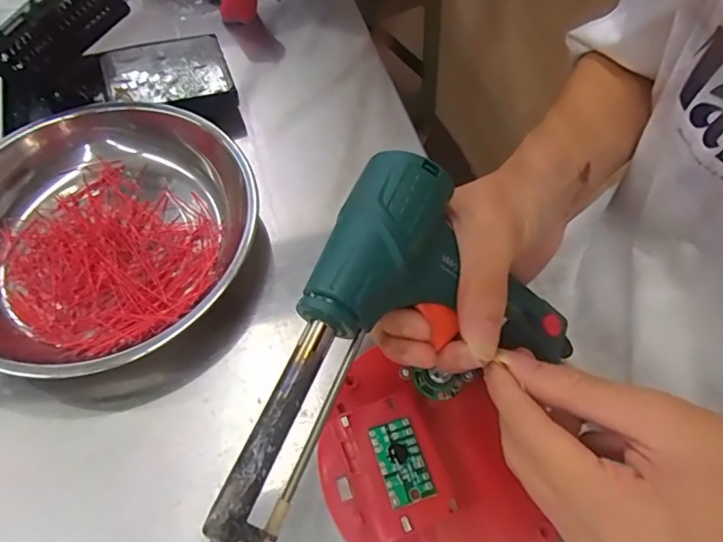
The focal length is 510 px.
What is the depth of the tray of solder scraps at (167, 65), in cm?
41.6
